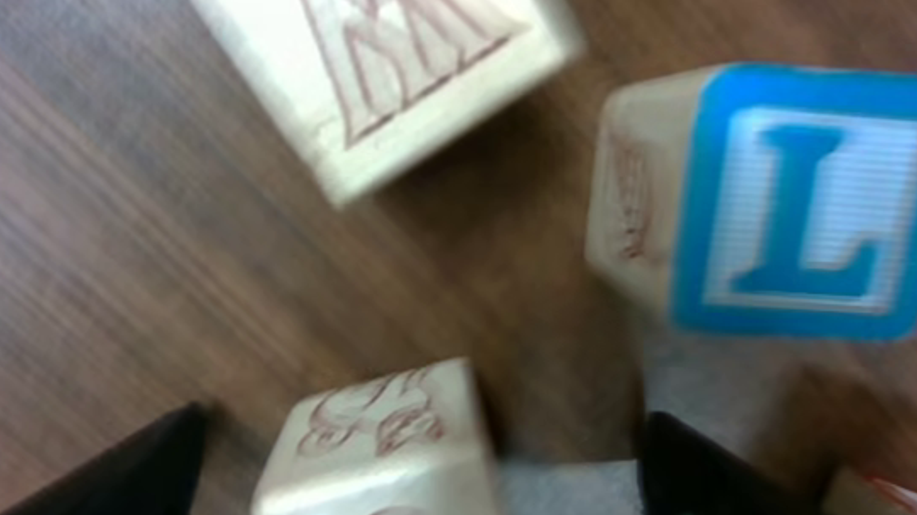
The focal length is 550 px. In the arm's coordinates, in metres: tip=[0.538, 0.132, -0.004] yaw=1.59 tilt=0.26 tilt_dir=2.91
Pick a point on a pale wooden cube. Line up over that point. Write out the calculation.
Pale wooden cube: pixel (379, 473)
Where the gripper would land: (419, 438)
Error right in the image ≈ -0.007 m
Error up in the image ≈ 0.009 m (measured parallel to the ground, though from here the point appears below the landing spot)
Image right, in the arm's axes = (cos(yaw), sin(yaw)) = (cos(1.59), sin(1.59)) = (-0.019, 1.000)
Image up, in the arm's axes = (-sin(yaw), cos(yaw)) = (-1.000, -0.019)
Move = error right · image right + error up · image up = -0.007 · (-0.019, 1.000) + 0.009 · (-1.000, -0.019) = (-0.009, -0.007) m
Target = tip + move = (0.538, 0.132) + (-0.009, -0.007) = (0.529, 0.125) m
Distance to move = √((-0.009)² + (-0.007)²) = 0.011 m
Lined up before the move (within 0.02 m)? 0.011 < 0.02, so yes
